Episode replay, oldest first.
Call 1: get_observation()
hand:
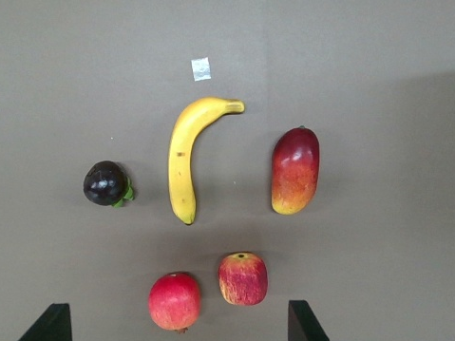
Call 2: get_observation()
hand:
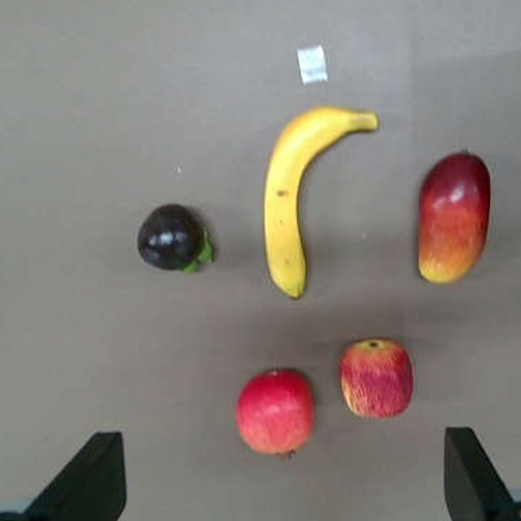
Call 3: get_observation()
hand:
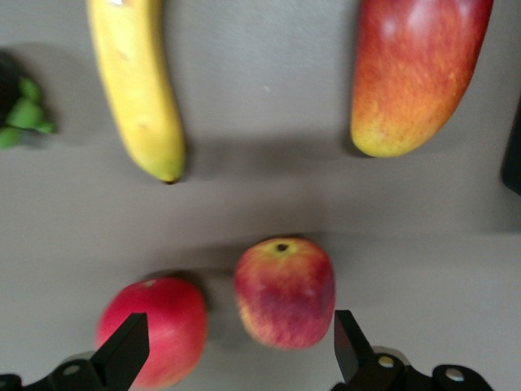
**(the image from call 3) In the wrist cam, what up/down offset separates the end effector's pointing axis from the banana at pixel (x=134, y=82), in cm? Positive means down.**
-13

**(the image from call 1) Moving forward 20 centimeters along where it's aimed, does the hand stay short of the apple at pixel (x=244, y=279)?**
yep

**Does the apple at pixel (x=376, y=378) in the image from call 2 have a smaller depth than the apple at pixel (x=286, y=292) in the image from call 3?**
nope

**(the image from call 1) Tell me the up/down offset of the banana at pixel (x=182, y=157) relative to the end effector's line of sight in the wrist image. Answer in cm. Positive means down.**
-5

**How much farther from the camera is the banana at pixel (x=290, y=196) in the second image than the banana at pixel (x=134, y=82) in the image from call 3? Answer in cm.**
32

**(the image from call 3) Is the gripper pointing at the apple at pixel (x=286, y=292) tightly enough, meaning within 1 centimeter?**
nope

